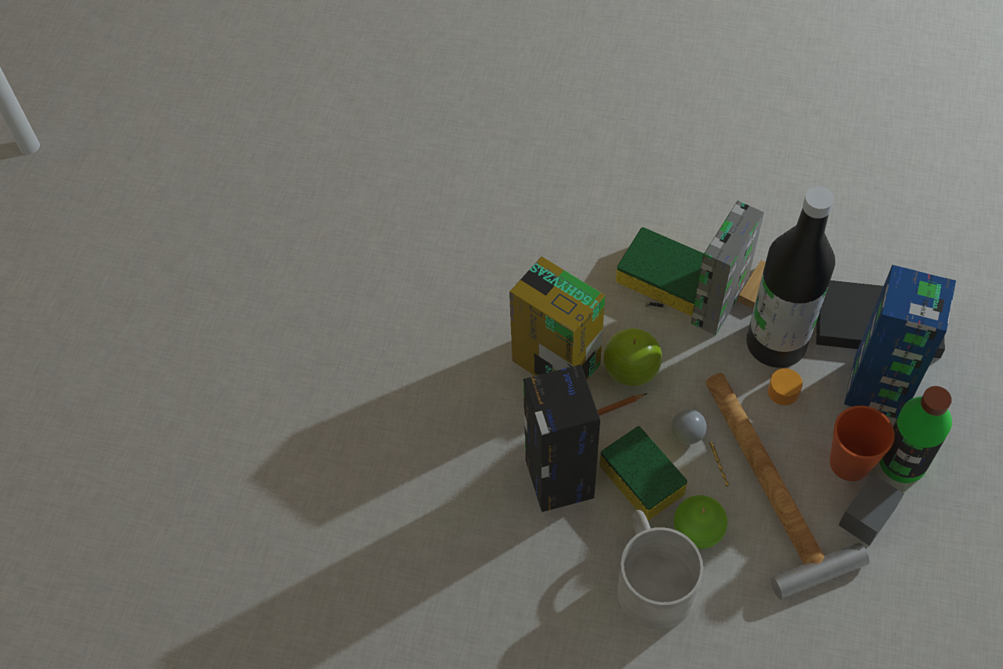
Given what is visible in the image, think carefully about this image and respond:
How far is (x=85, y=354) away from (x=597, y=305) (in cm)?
66.3

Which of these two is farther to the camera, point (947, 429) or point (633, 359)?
point (633, 359)

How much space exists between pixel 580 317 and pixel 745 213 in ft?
0.812

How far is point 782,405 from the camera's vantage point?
5.294 ft

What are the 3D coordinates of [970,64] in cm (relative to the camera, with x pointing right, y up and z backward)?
(66.9, 38.5, -188.5)

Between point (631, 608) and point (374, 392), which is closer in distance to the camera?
point (631, 608)

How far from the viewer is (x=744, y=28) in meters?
1.932

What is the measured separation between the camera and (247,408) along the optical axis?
5.355 ft

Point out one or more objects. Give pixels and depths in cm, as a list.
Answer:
- bottle (793,286): 148.5 cm

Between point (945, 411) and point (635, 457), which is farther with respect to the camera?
point (635, 457)

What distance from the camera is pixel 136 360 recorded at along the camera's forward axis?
1672 millimetres

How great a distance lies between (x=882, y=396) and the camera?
1568 millimetres

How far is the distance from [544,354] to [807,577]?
1.299ft

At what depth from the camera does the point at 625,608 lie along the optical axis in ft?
4.832

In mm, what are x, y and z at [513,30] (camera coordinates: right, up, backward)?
(18, 448, -1943)

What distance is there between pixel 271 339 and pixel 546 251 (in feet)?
1.232

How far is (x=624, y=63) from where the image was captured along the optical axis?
1.904 meters

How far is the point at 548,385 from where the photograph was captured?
1405 millimetres
